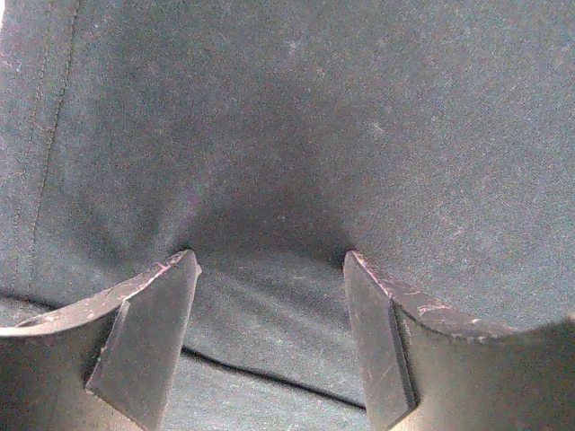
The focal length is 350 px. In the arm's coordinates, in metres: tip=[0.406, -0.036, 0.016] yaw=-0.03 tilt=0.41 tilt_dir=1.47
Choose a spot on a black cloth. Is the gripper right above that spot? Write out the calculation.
Black cloth: pixel (296, 135)
Where the gripper would land: (268, 258)
Error right in the image: about 0.011 m
Error up in the image: about 0.053 m
Image right, in the arm's axes = (cos(yaw), sin(yaw)) = (cos(-0.03), sin(-0.03)) = (1.000, -0.030)
Image up, in the arm's axes = (-sin(yaw), cos(yaw)) = (0.030, 1.000)
Move = error right * image right + error up * image up = 0.011 * (1.000, -0.030) + 0.053 * (0.030, 1.000) = (0.013, 0.053) m
Goal = tip + move = (0.406, -0.036) + (0.013, 0.053) = (0.419, 0.017) m
Distance to move = sqrt(0.013^2 + 0.053^2) = 0.055 m
Lined up (within 0.02 m)? 0.055 >= 0.02, so no
